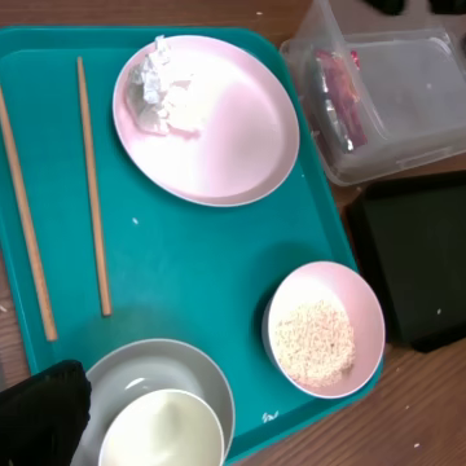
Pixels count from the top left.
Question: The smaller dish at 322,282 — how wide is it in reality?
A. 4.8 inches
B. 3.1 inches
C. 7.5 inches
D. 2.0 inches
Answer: A

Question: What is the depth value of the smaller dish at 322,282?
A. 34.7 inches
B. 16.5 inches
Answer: B

